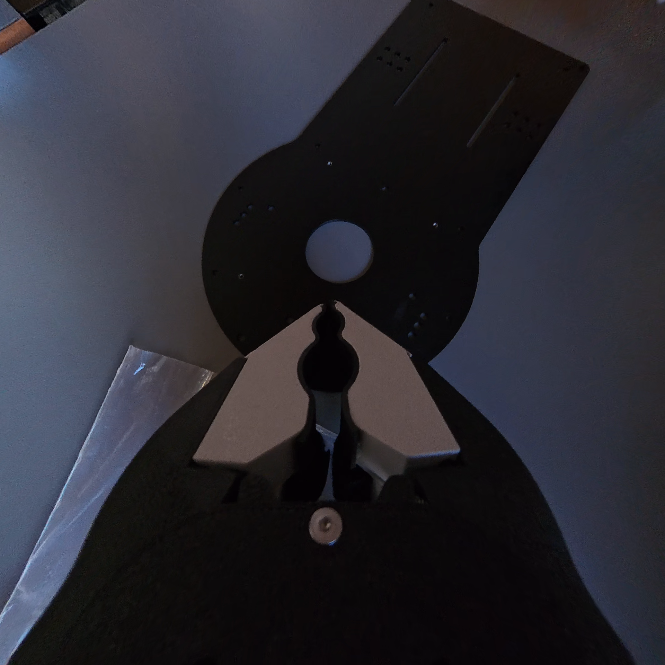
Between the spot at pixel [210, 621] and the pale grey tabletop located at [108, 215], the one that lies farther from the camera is the pale grey tabletop located at [108, 215].
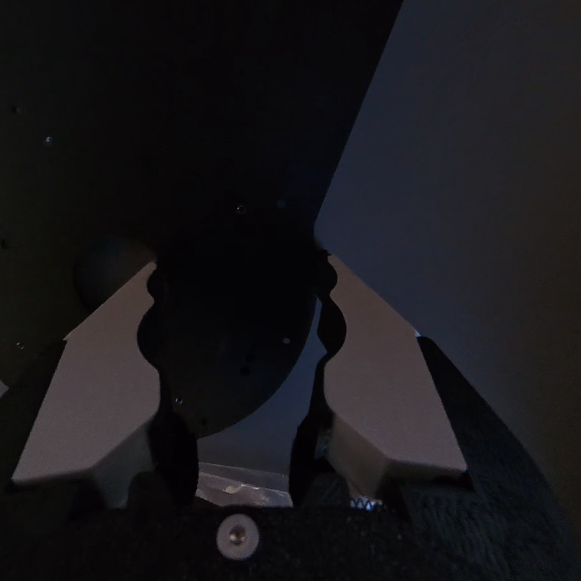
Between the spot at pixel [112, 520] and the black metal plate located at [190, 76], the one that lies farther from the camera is the black metal plate located at [190, 76].
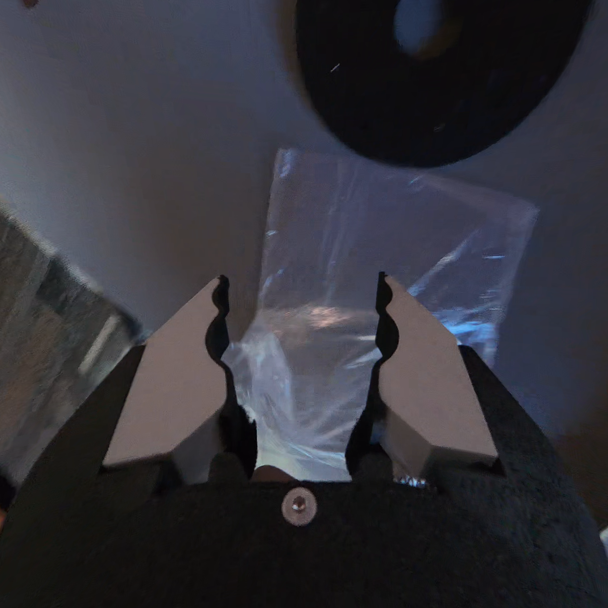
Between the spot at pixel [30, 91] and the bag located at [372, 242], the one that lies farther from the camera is the spot at pixel [30, 91].
